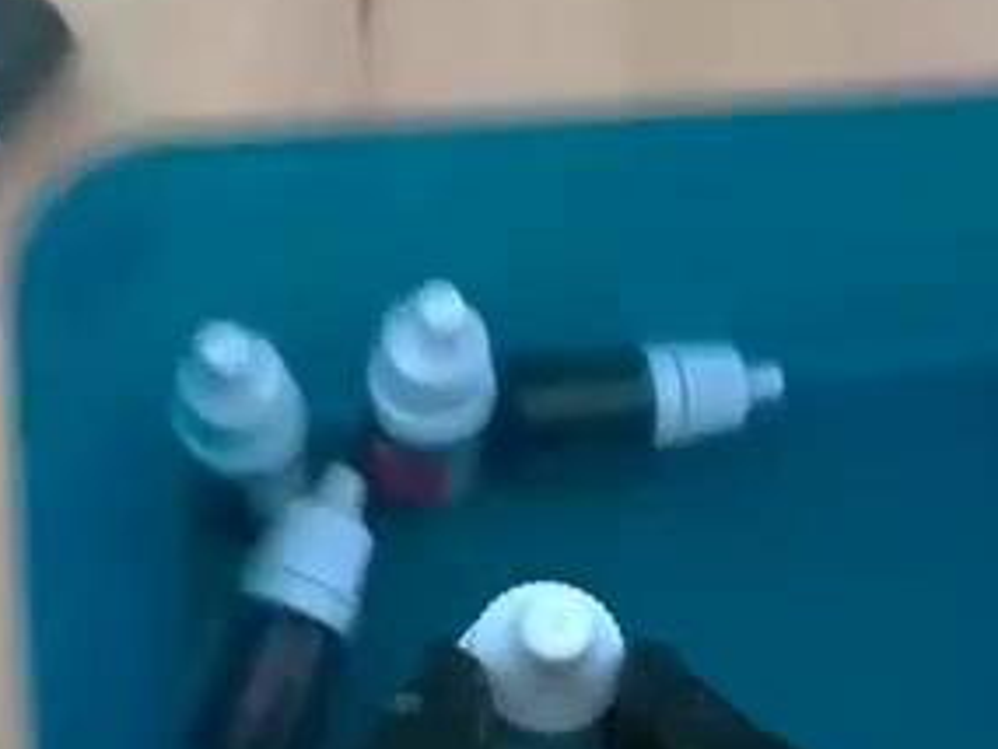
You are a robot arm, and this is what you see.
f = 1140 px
- What's the distance from my viewpoint to the white cap at (541,638)? Give it in centimetres. Reply in plain English.
- The distance from the camera to the white cap at (541,638) is 9.9 centimetres.
- Estimate depth: the white-capped bottle at (236,400). Give it in centimetres. Reply in plain English.
- The range from the camera to the white-capped bottle at (236,400) is 14.7 centimetres.
- Let's figure out how wide the white-capped bottle at (236,400) is. Give it in centimetres. Reply in plain English.
- The span of the white-capped bottle at (236,400) from edge to edge is 1.8 centimetres.
